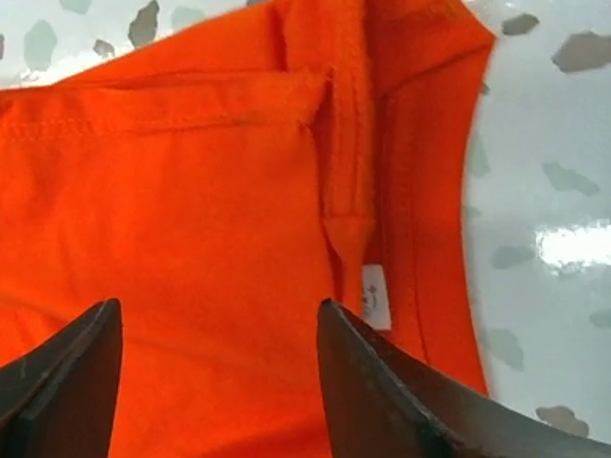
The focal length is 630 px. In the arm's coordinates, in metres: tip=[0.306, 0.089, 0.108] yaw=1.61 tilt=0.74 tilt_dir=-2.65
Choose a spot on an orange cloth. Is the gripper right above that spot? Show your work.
Orange cloth: at (216, 179)
Going straight down, the gripper lands at: (302, 247)
Error right in the picture: about -0.034 m
Error up in the picture: about 0.021 m
Picture right, in the arm's axes = (cos(yaw), sin(yaw)) = (cos(1.61), sin(1.61)) = (-0.039, 0.999)
Picture up, in the arm's axes = (-sin(yaw), cos(yaw)) = (-0.999, -0.039)
Move = error right * picture right + error up * picture up = -0.034 * (-0.039, 0.999) + 0.021 * (-0.999, -0.039) = (-0.020, -0.035) m
Goal = tip + move = (0.306, 0.089) + (-0.020, -0.035) = (0.286, 0.054) m
Distance to move = sqrt((-0.020)^2 + (-0.035)^2) = 0.040 m
Lined up (within 0.02 m)? 0.040 >= 0.02, so no
